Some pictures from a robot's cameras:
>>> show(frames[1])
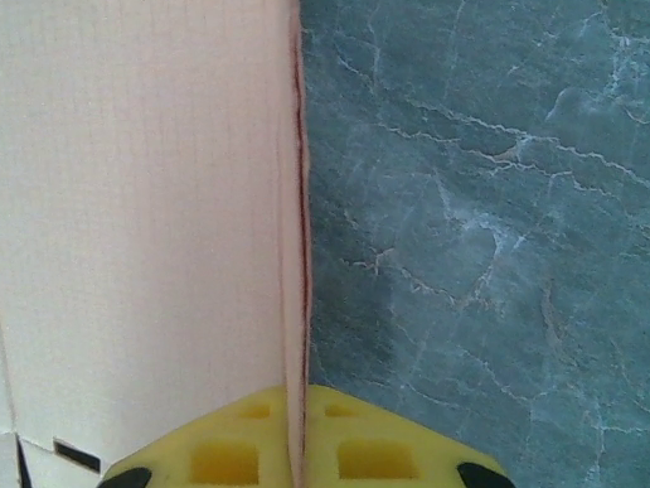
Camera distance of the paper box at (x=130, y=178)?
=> Around 4.9 inches
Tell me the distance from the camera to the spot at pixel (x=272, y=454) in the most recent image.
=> Around 2.8 inches
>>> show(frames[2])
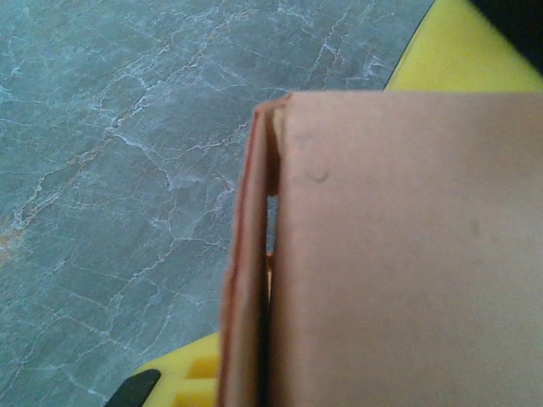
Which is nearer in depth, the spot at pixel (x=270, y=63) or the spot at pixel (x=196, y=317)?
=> The spot at pixel (x=196, y=317)
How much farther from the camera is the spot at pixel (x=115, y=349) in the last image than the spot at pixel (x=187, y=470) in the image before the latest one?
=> 1.6 inches
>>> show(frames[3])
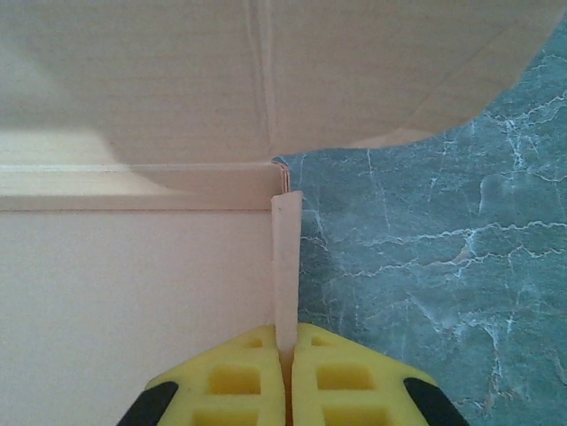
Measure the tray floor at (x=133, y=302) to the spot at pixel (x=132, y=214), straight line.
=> Around 1.2 inches
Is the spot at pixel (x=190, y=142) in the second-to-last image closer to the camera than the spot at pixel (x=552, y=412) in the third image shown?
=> No
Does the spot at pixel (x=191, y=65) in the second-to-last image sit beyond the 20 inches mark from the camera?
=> No
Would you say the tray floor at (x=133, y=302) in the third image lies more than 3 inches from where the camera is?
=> Yes
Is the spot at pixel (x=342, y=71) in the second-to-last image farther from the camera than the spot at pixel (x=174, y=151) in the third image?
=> Yes
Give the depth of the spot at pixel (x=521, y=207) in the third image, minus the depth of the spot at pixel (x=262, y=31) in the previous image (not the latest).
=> -3.3 inches
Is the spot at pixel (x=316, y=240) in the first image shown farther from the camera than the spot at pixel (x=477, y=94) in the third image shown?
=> Yes
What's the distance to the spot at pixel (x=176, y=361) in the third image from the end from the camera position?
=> Around 5.1 inches
